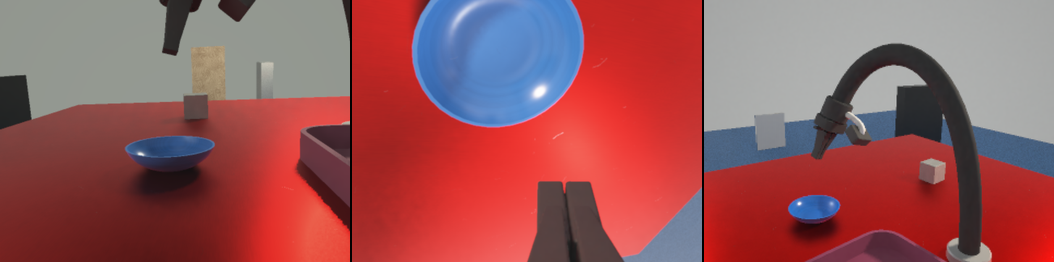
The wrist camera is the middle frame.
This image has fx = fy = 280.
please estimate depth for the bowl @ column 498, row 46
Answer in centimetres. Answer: Around 22.7 cm.
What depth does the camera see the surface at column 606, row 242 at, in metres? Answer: Around 0.077 m.
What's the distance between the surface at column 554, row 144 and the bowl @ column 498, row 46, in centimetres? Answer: Around 14.6 cm.
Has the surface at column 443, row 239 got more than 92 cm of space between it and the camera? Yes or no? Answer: No.
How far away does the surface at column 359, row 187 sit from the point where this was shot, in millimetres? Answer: Around 296 mm.
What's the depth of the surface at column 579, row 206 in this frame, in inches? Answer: Around 3.7 in.
